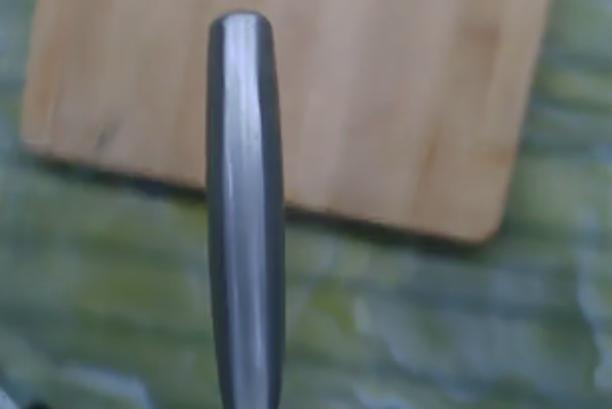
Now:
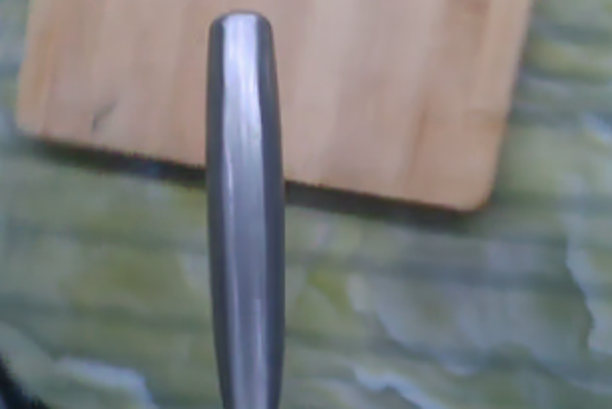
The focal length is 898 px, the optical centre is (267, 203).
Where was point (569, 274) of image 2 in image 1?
[577, 307]
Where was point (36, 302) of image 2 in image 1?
[39, 315]
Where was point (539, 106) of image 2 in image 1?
[551, 138]
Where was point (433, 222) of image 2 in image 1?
[439, 250]
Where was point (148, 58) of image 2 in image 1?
[154, 77]
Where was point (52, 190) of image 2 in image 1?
[57, 204]
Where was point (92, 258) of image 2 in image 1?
[95, 273]
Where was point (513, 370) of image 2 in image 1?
[514, 401]
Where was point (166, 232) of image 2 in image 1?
[169, 250]
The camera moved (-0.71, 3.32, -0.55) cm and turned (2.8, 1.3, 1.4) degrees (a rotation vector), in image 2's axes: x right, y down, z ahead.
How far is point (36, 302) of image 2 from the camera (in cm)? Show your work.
In image 1: (39, 315)
Lens distortion: small
With the camera's turn undone = (39, 315) rotated by (-2.8, -1.3, -1.4) degrees = (19, 367)
Disparity in y = 367 - 302 = 65 px
Pixels from centre = 367 - 203 = 164 px
Depth = (focal length * move down - pixels from centre * move ahead) / disparity = (898 * 3.32 - 164 * (-0.55)) / 65 = (2981.36 - (-90.2)) / 65 = 3071.56 / 65 = 47.3 cm
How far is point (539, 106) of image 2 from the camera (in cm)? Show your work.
In image 1: (551, 138)
Lens distortion: small
With the camera's turn undone = (551, 138) rotated by (-2.8, -1.3, -1.4) degrees = (527, 176)
Disparity in y = 176 - 106 = 70 px
Pixels from centre = 176 - 203 = -27 px
Depth = (focal length * move down - pixels from centre * move ahead) / disparity = (898 * 3.32 - (-27) * (-0.55)) / 70 = (2981.36 - 14.85) / 70 = 2966.51 / 70 = 42.4 cm
